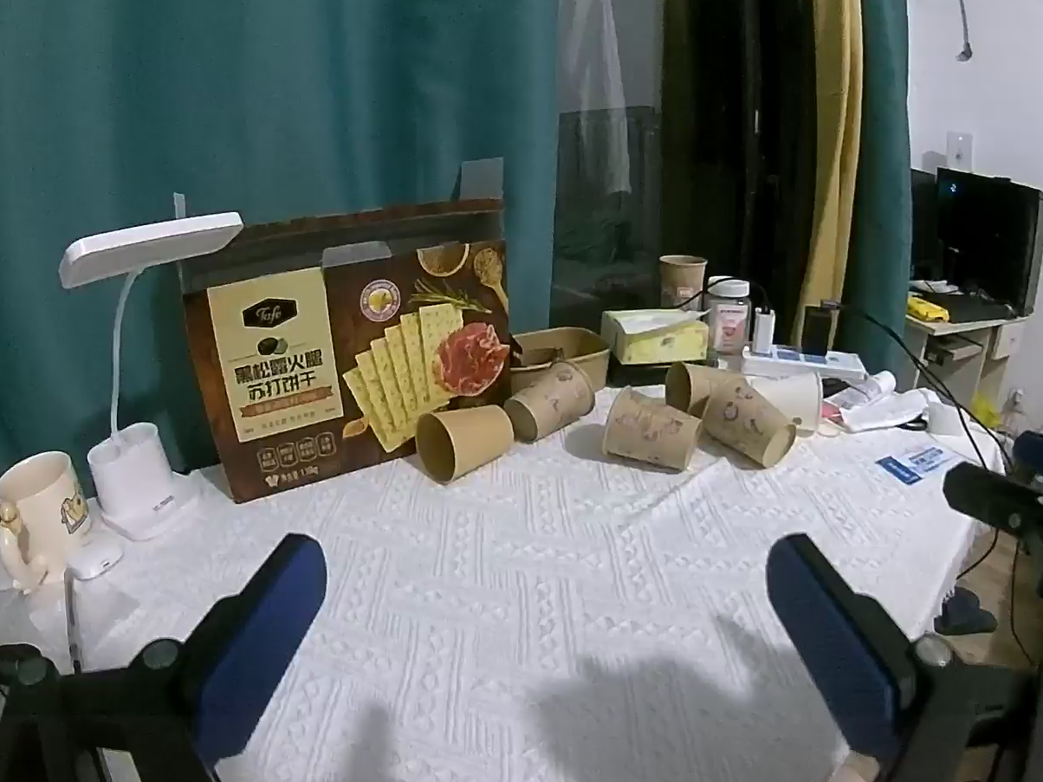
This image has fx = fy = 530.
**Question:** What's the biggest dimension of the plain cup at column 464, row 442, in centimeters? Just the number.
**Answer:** 10.2

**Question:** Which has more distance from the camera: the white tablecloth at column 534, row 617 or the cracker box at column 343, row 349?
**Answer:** cracker box

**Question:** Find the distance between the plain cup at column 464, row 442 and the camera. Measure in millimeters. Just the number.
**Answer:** 494

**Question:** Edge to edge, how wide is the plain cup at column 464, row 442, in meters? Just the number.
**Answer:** 0.061

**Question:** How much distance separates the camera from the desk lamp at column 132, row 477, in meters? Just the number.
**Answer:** 0.397

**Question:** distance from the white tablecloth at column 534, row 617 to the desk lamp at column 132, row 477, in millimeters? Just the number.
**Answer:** 402

